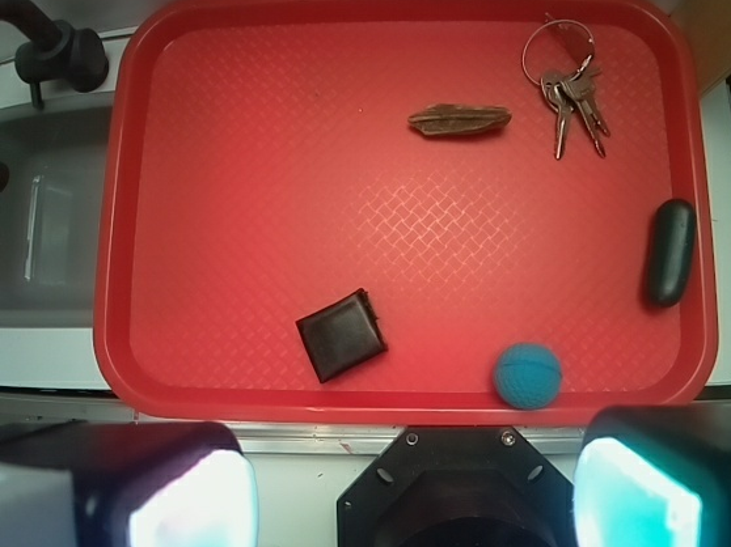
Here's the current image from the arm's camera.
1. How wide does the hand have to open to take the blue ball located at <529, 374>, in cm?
About 4.1 centimetres across.
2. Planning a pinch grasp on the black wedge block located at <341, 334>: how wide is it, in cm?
4.8 centimetres
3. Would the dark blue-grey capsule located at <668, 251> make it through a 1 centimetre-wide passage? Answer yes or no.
no
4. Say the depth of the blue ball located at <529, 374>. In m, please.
About 0.259 metres from the camera.
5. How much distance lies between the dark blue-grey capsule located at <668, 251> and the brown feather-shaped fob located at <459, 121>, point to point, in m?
The distance is about 0.164 metres.
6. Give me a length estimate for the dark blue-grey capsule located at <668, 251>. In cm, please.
Looks like 7.2 centimetres.
